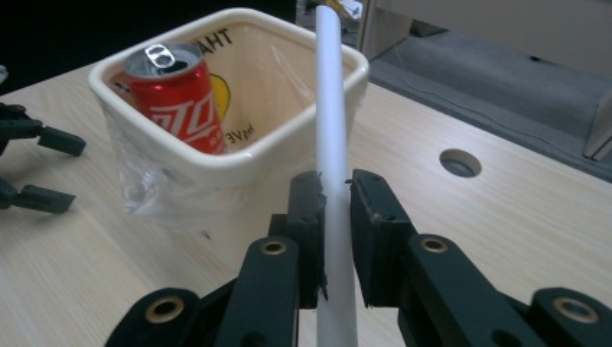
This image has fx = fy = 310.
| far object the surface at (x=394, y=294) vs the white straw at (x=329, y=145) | white straw at (x=329, y=145) |
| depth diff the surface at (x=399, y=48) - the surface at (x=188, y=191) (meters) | 1.775 |
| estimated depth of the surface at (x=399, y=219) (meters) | 0.074 |
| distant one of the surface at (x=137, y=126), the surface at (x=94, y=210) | surface at (x=94, y=210) |
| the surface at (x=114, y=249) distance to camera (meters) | 0.287 |
